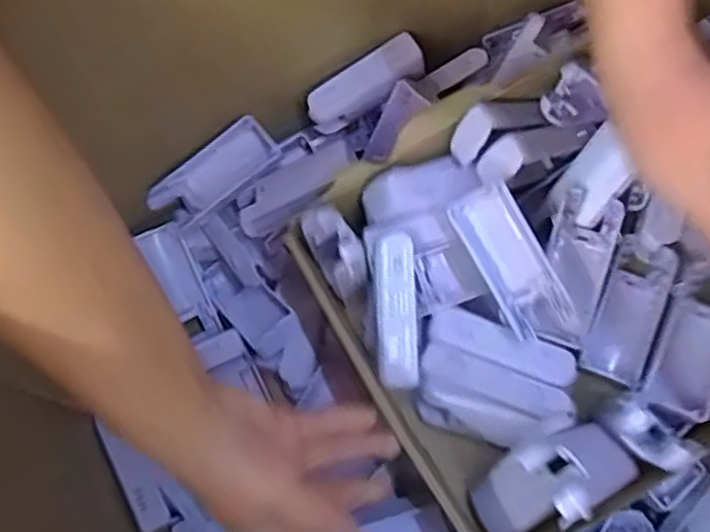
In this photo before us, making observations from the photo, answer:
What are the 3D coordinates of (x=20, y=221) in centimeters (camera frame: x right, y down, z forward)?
(-13.6, -1.9, 30.3)

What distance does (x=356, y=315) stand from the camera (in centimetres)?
54.9

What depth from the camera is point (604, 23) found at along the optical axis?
320 millimetres

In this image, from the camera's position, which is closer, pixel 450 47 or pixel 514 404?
pixel 514 404

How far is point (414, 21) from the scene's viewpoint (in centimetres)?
59.3

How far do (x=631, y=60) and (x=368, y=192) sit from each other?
230 mm

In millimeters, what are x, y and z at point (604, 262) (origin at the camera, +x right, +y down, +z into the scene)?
(183, -2, 512)

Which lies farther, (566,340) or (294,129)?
(294,129)

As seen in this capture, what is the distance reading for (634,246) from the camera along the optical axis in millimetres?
534

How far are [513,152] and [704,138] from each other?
0.21m

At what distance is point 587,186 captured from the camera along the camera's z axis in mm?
515

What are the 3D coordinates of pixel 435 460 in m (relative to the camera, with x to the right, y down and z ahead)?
(0.061, 0.146, 0.540)

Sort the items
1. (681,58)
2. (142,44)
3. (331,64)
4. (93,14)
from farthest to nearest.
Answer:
(331,64) → (142,44) → (93,14) → (681,58)

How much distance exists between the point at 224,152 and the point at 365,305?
18.0 centimetres

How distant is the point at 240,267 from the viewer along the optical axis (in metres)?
0.61

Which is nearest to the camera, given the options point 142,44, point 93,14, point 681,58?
point 681,58

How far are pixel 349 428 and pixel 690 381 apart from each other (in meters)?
0.24

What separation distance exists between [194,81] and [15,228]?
0.927 feet

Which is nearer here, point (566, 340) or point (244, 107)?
point (566, 340)

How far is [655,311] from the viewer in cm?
51.9

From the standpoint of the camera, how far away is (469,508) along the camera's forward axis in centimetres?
50.4

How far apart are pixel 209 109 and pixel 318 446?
11.57 inches

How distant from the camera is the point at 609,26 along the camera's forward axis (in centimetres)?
31.8
